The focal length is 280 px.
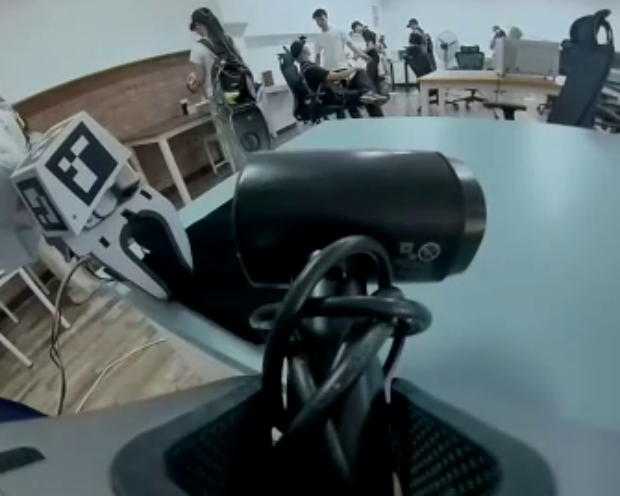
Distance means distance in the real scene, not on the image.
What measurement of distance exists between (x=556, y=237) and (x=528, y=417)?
0.697 ft

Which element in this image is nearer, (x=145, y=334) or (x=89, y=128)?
(x=89, y=128)

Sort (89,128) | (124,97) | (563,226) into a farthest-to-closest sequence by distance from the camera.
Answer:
(124,97), (563,226), (89,128)

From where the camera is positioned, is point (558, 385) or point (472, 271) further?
point (472, 271)

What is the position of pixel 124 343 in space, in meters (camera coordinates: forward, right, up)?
(1.256, -0.944, -0.480)

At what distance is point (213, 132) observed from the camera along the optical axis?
311.7cm

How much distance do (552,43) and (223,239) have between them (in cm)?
233.0

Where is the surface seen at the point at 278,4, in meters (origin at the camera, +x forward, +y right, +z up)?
(3.103, -0.482, 3.307)

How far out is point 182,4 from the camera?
2.211 meters

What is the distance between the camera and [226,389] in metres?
0.084

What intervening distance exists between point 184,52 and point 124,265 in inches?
131.14

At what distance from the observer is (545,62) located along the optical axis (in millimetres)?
1309

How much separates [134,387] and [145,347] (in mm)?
218

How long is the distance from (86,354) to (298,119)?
3.110m

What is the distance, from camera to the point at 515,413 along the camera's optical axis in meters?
0.133

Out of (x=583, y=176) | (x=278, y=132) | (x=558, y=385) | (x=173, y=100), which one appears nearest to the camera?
(x=558, y=385)

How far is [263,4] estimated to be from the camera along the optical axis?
2931 mm

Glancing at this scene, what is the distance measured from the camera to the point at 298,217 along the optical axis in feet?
0.361

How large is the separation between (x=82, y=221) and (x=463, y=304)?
0.320 meters

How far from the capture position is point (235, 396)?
0.081 metres

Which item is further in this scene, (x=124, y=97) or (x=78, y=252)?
(x=124, y=97)

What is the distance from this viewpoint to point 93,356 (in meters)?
1.219

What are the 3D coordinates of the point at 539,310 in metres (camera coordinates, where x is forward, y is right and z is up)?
(0.185, 0.187, -0.052)
